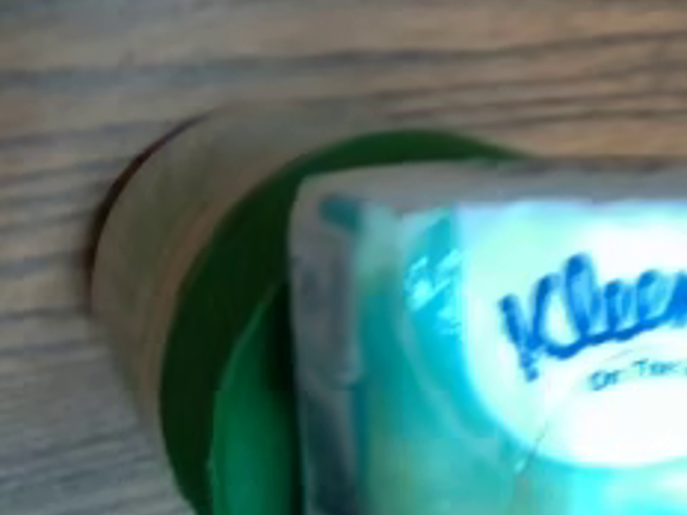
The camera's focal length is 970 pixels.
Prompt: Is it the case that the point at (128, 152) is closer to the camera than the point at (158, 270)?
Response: no

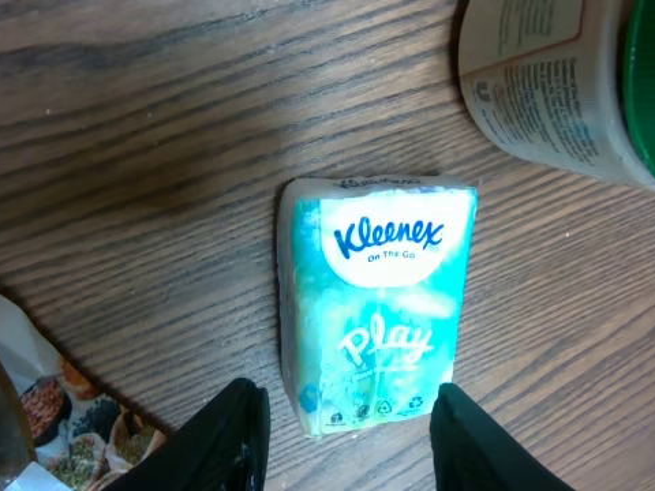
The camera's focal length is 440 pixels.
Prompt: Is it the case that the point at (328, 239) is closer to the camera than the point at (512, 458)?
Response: no

